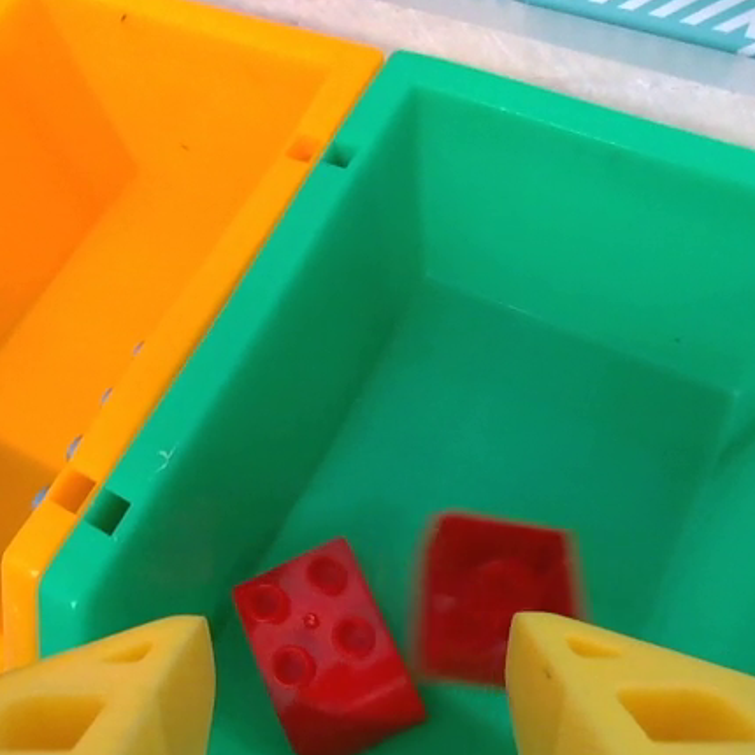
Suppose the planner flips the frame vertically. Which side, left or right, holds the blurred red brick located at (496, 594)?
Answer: Right
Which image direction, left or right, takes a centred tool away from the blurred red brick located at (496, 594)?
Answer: Left
